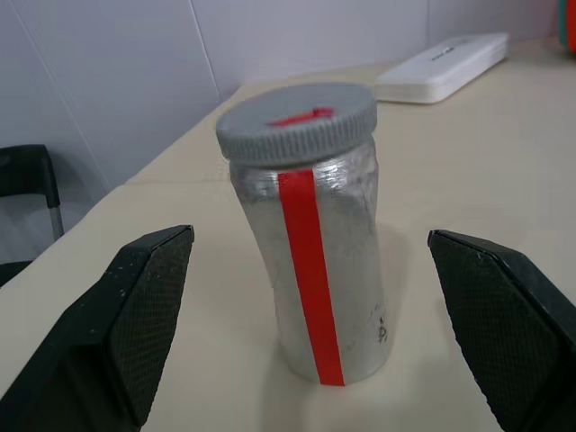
Estimate the camera's range to the jar located at (315, 271). Answer in mm. Roughly is fine. Leave out the unit. 115
Estimate the camera's range to the surface at (528, 383). Answer in mm. Roughly is fine. Leave out the unit. 63
Estimate the camera's range to the surface at (349, 390). Answer in mm. Roughly is fine. Leave out the unit. 141
Estimate the camera's range to the surface at (144, 379). Answer in mm. Roughly is fine. Leave out the unit. 68
Estimate the camera's range to the surface at (318, 414). Answer in mm. Roughly is fine. Leave out the unit. 136
